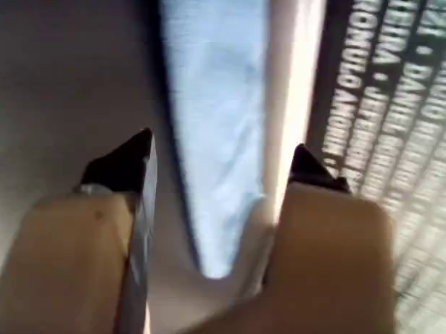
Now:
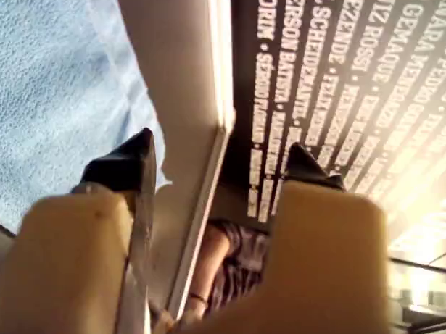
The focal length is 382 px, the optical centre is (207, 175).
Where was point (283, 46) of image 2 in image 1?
[348, 163]
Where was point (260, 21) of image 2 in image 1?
[330, 138]
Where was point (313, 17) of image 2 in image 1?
[382, 143]
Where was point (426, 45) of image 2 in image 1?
out of view
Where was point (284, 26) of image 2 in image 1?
[352, 146]
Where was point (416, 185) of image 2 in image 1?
out of view
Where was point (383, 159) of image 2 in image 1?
[439, 292]
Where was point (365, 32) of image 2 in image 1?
[432, 165]
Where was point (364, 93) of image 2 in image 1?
[425, 222]
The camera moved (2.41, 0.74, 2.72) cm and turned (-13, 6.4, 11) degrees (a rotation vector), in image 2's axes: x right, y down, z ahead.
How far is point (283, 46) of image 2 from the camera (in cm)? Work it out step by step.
Match in image 1: (348, 163)
Lens distortion: small
With the camera's turn undone = (348, 163) rotated by (13, -6.4, -11) degrees = (293, 53)
Parallax in x = 293 - 283 = 10 px
Pixels from centre = 293 - 207 = 86 px
Depth = (focal length × move right - pixels from centre × move ahead) / parallax = (382 × 2.41 - 86 × 2.72) / 10 = (920.62 - 233.92) / 10 = 686.7 / 10 = 68.7 cm
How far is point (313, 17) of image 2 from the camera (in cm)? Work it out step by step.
Match in image 1: (382, 143)
Lens distortion: small
With the camera's turn undone = (382, 143) rotated by (13, -6.4, -11) degrees = (323, 26)
Parallax in x = 323 - 313 = 10 px
Pixels from centre = 323 - 207 = 116 px
Depth = (focal length × move right - pixels from centre × move ahead) / parallax = (382 × 2.41 - 116 × 2.72) / 10 = (920.62 - 315.52) / 10 = 605.1 / 10 = 60.5 cm
